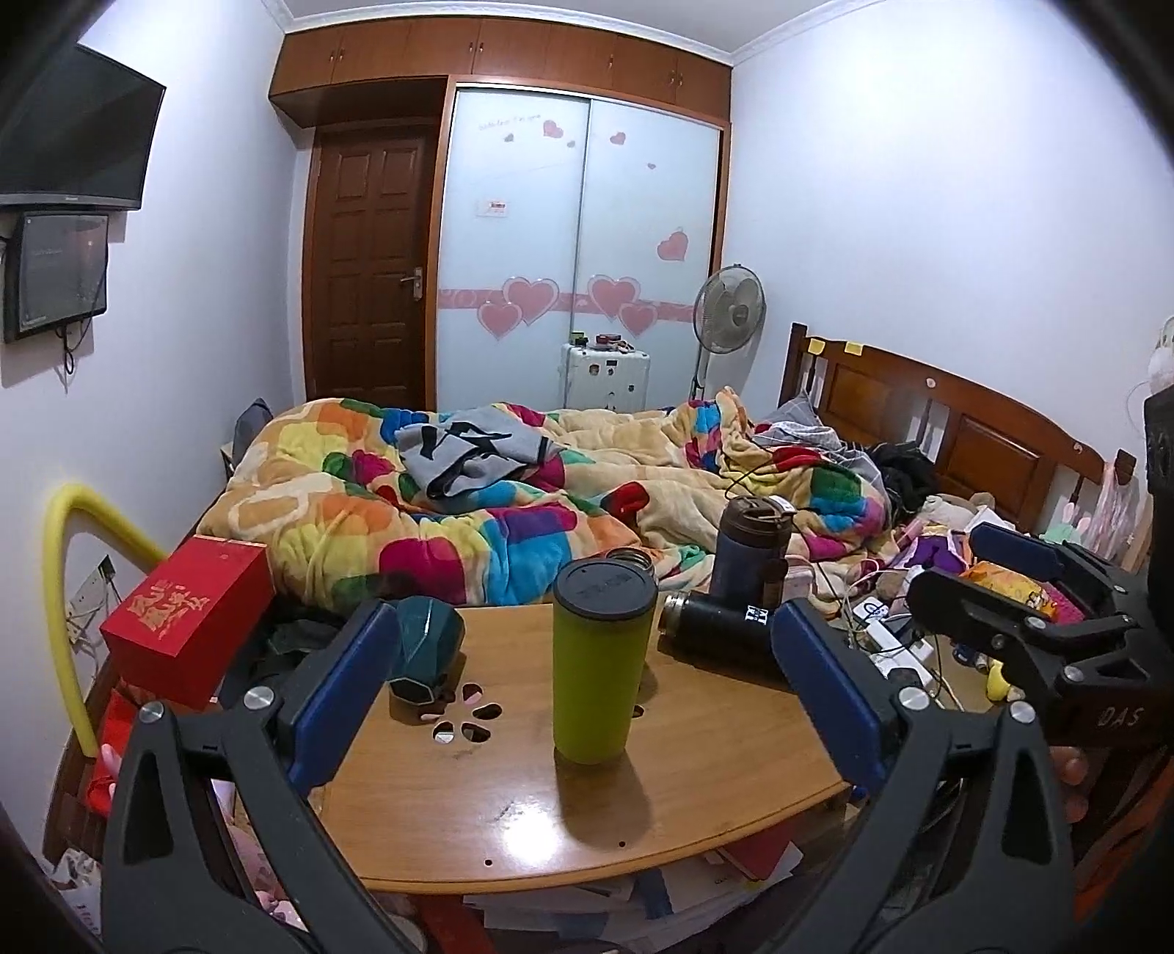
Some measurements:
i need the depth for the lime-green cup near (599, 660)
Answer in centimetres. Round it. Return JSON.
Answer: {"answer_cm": 26}
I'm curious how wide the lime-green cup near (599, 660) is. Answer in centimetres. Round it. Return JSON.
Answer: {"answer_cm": 6}
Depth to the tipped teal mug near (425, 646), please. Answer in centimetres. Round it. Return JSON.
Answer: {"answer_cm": 36}
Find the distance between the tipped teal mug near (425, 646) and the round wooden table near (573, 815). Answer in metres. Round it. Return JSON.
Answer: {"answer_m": 0.19}
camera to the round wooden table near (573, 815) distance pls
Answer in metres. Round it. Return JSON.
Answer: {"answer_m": 0.27}
